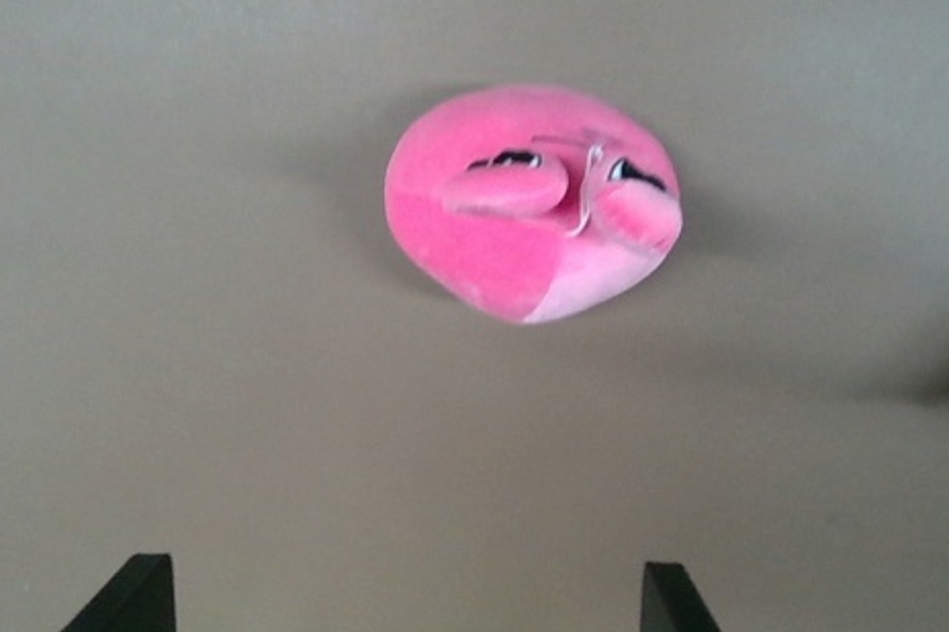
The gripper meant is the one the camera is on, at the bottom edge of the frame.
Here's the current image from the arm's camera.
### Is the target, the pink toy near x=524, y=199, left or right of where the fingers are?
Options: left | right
right

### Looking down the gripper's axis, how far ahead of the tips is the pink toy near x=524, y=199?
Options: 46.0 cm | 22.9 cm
22.9 cm

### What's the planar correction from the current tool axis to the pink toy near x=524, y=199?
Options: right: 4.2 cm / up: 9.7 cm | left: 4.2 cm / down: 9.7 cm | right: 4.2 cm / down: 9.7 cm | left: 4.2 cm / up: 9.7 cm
right: 4.2 cm / up: 9.7 cm

